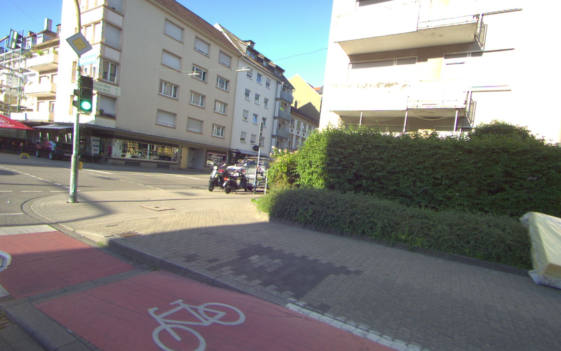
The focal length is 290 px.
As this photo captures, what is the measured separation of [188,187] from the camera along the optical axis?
14737 millimetres

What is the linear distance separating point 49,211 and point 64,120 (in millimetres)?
24742

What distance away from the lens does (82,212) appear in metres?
6.62

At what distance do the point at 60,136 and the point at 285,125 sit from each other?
29.6 meters

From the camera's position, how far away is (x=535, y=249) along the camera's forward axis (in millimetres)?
4925

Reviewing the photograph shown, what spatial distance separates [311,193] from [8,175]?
11565 mm

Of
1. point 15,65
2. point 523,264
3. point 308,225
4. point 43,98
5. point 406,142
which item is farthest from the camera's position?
point 15,65

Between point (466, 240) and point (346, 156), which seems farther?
point (346, 156)

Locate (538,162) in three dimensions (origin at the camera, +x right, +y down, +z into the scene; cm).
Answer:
(585, -46, 656)

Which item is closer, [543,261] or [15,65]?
[543,261]

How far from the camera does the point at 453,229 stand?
5.78 metres

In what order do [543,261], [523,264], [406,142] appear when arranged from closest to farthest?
1. [543,261]
2. [523,264]
3. [406,142]

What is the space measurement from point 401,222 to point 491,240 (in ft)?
5.14

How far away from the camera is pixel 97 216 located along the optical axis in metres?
6.48

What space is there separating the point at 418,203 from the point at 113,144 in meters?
24.7

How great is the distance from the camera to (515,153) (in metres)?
6.69

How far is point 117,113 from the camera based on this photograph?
80.4 feet

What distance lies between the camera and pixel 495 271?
4.88 m

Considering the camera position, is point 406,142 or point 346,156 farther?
point 346,156

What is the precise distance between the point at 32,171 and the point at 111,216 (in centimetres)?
998

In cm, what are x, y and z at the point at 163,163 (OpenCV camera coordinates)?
(-1180, -195, 2869)

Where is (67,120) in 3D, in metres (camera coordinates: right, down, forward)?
(-18.94, -5.33, 25.44)

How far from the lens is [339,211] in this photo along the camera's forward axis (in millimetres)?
6710
